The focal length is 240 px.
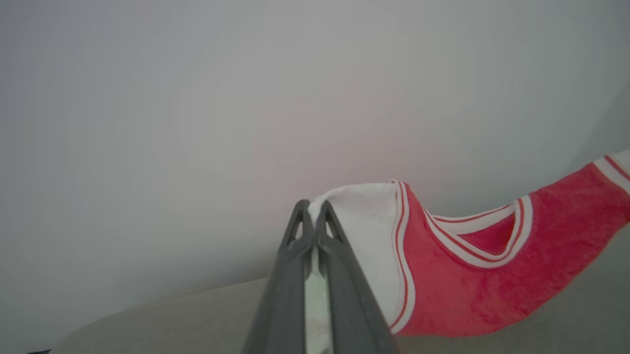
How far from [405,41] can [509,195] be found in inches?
15.64

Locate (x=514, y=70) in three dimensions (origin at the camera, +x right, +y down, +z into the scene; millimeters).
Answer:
(276, -138, 323)

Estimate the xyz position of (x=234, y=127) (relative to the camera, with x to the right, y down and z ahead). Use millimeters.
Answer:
(-97, -51, 291)

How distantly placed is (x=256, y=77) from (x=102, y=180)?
234 millimetres

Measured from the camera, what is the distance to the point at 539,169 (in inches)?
17.68

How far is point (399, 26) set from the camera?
0.264 meters

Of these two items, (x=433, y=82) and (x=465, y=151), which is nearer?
(x=433, y=82)

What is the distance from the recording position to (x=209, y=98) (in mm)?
280

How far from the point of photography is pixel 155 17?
0.235m

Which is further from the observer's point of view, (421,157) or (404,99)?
(421,157)

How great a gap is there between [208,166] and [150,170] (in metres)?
0.072

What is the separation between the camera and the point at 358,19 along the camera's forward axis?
0.254m

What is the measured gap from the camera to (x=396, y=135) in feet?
1.112

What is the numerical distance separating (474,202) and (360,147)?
0.934ft

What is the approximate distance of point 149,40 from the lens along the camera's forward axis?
0.243 meters

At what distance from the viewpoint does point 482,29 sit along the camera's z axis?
28.4cm
